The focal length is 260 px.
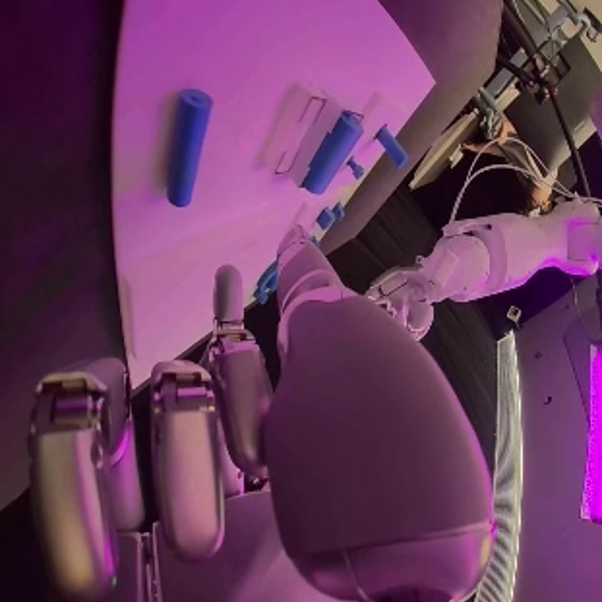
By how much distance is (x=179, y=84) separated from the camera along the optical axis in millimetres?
93

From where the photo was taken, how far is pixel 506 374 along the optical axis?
7.053 feet

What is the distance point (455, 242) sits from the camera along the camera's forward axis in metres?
0.373

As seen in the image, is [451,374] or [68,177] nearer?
[68,177]

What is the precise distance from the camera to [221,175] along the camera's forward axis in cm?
16.3

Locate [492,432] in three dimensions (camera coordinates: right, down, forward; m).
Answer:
(1.659, 0.851, 1.771)

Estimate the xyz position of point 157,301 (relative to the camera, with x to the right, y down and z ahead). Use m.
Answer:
(-0.127, -0.002, 0.210)

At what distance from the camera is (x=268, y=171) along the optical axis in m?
0.202

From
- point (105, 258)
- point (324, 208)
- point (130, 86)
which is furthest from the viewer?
point (324, 208)

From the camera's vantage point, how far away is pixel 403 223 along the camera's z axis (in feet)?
6.425

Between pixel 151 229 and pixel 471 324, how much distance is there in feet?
8.805

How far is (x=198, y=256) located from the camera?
0.214m

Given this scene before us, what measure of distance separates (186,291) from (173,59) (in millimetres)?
184

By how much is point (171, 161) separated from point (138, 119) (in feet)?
0.083

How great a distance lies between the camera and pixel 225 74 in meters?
0.108

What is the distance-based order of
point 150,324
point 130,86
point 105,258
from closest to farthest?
point 130,86 < point 105,258 < point 150,324

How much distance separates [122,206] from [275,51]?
0.339 ft

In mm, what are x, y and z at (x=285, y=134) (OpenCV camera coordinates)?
(-10, -91, 167)

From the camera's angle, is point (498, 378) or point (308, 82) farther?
point (498, 378)

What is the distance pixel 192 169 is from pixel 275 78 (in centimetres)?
6.6

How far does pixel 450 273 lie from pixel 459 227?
88mm

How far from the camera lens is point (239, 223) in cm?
22.8

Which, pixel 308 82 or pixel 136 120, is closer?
pixel 136 120
